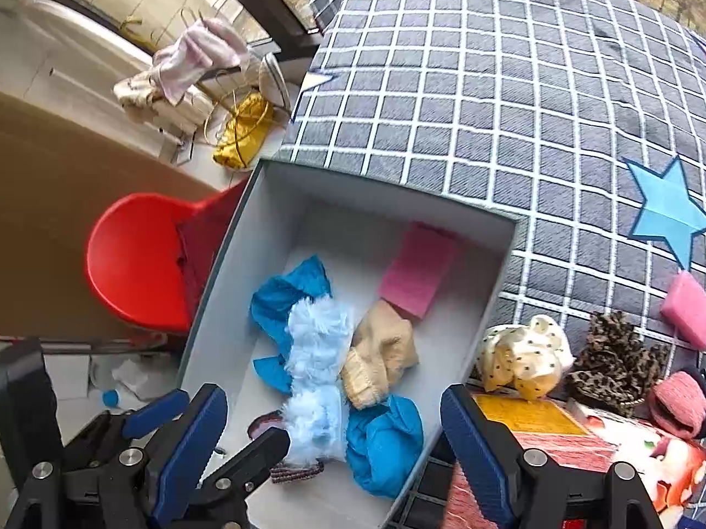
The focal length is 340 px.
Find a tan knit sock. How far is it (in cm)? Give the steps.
Location: (379, 357)
Edge pixels: (346, 394), (406, 319)
Span in pixels = sqrt((406 - 346)^2 + (394 - 319)^2) = 96 px
Actual span: about 7.5 cm
Depth = focal length * actual span / span in pixels = 340 * 7.5 / 96 = 26.6 cm
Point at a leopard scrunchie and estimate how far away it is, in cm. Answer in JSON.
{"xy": [614, 362], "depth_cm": 19.9}
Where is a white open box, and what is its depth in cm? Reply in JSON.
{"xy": [237, 286], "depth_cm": 29.3}
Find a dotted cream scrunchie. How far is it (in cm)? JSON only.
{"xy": [527, 357], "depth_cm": 19.2}
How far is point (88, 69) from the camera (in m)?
0.710
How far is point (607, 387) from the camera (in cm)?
19.6
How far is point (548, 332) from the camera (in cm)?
21.0
